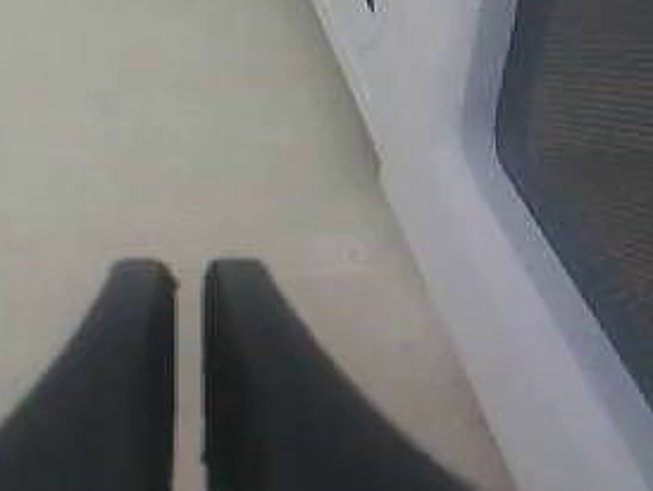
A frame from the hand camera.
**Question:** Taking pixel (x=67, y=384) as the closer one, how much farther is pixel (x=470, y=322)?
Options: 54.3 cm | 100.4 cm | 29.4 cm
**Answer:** 29.4 cm

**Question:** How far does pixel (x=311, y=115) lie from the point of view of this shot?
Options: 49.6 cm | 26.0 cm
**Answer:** 49.6 cm

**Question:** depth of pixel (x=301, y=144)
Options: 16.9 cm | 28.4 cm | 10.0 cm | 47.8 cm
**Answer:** 47.8 cm

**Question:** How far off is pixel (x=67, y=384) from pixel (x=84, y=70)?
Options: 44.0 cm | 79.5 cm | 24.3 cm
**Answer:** 44.0 cm

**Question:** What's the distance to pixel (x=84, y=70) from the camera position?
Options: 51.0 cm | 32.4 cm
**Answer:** 51.0 cm

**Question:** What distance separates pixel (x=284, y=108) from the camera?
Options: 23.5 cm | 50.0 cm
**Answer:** 50.0 cm

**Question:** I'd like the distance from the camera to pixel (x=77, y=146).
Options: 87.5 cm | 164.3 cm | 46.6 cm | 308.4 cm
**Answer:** 46.6 cm

